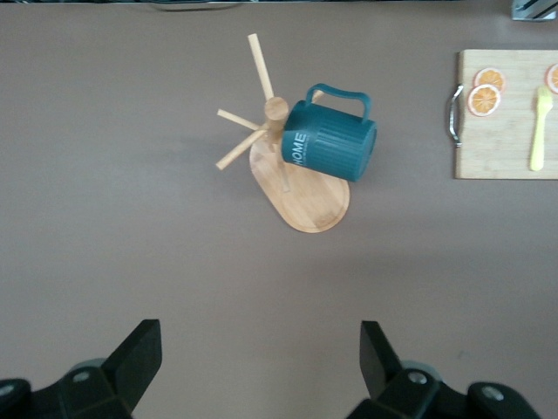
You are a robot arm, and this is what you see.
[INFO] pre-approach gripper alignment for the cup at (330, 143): Right 6.6 cm, then up 12.2 cm.
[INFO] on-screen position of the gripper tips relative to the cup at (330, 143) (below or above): Below.
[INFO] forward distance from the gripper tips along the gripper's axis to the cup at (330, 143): 23.4 cm.
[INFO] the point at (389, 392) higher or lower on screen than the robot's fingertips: Lower.
